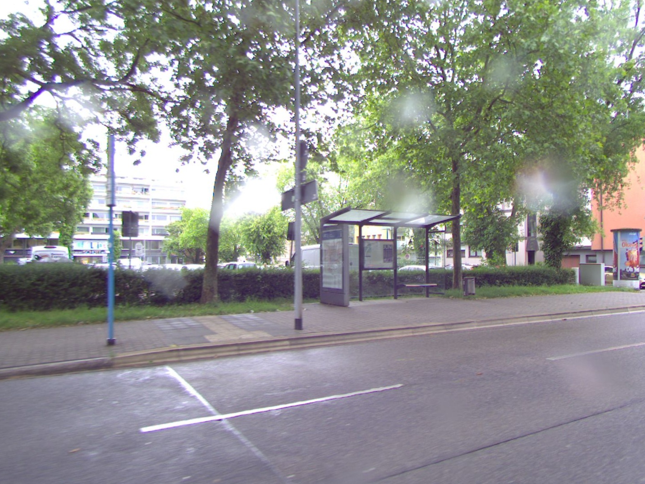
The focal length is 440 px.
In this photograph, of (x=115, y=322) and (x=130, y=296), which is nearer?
(x=115, y=322)

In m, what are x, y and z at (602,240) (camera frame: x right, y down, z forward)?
(23.44, -0.13, 36.91)

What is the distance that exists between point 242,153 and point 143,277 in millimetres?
6247

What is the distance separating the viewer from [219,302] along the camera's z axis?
12323 millimetres

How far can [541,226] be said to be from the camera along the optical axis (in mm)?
23386

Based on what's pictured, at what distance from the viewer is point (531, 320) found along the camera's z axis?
11312mm

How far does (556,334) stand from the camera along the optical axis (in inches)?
348

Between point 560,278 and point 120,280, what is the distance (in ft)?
70.4

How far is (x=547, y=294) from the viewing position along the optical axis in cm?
1597

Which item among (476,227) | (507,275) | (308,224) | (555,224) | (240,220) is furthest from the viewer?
(240,220)

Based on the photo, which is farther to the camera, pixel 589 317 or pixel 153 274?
pixel 153 274

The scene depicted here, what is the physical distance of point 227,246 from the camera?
73529 millimetres

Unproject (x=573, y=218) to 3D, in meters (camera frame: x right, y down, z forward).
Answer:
(12.86, -1.17, 22.70)

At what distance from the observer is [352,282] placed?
1771cm

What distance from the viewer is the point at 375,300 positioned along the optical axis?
1389 centimetres

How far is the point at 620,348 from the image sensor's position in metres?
7.39

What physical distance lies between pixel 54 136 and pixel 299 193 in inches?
813

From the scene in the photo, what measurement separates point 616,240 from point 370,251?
1694 cm

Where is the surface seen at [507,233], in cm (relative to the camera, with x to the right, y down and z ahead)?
(1152, -47, 2754)

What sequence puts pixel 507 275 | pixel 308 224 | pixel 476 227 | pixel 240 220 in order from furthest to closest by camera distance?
1. pixel 240 220
2. pixel 308 224
3. pixel 476 227
4. pixel 507 275

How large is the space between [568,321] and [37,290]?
13542 mm

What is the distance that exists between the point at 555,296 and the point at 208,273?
11776 millimetres

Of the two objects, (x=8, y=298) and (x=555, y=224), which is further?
(x=555, y=224)
